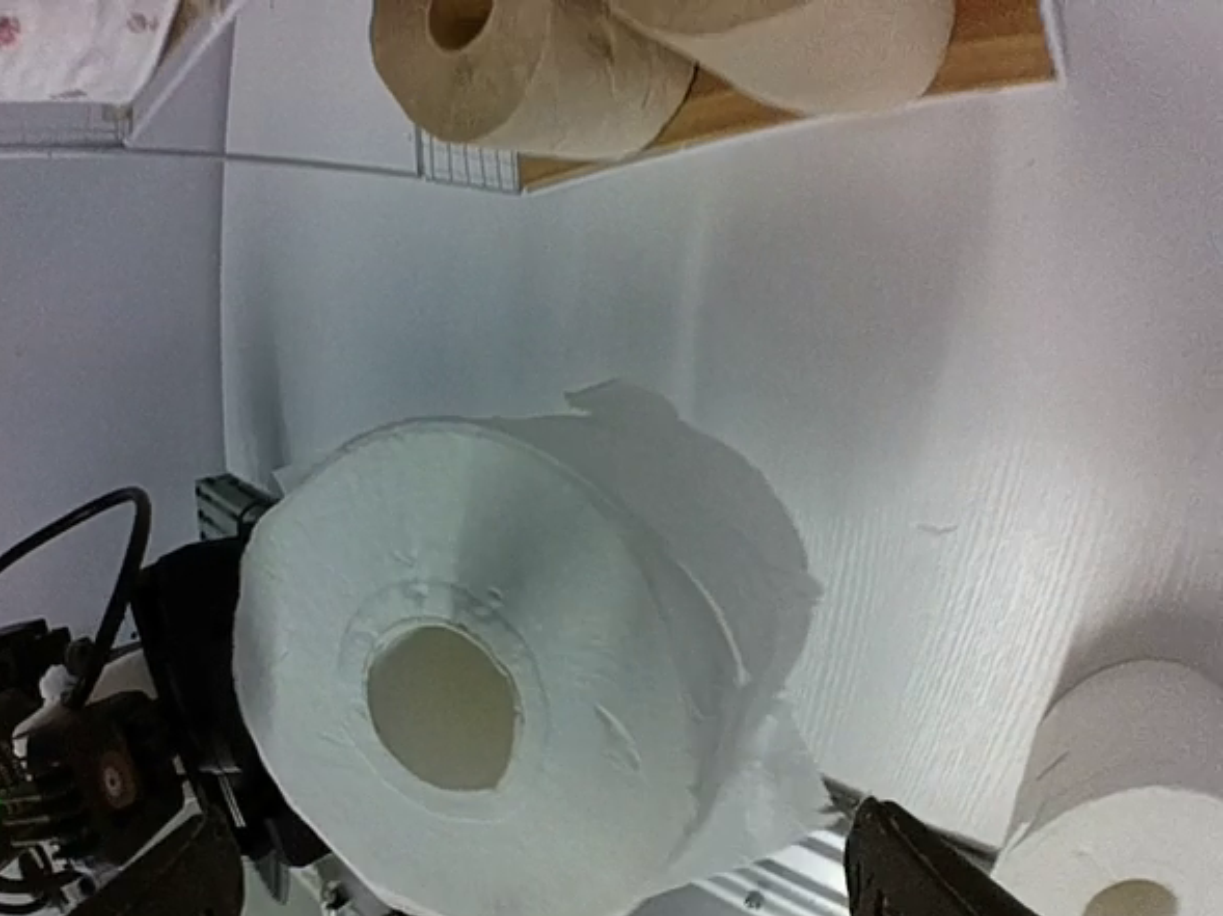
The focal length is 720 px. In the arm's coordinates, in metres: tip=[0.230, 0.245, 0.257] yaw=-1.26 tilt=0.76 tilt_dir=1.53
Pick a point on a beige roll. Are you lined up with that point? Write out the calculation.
Beige roll: pixel (547, 77)
Spot straight below the gripper: (656, 773)
Gap right in the image ~ -0.119 m
Gap up in the image ~ 0.175 m
Image right, in the arm's axes = (cos(yaw), sin(yaw)) = (cos(-1.26), sin(-1.26)) = (0.306, -0.952)
Image up, in the arm's axes = (-sin(yaw), cos(yaw)) = (0.952, 0.306)
Move = gap right * image right + gap up * image up = -0.119 * (0.306, -0.952) + 0.175 * (0.952, 0.306) = (0.130, 0.167) m
Goal = tip + move = (0.230, 0.245) + (0.130, 0.167) = (0.360, 0.412) m
Length of the move = sqrt(0.130**2 + 0.167**2) = 0.212 m
Lined up (within 0.02 m)? 0.212 >= 0.02, so no
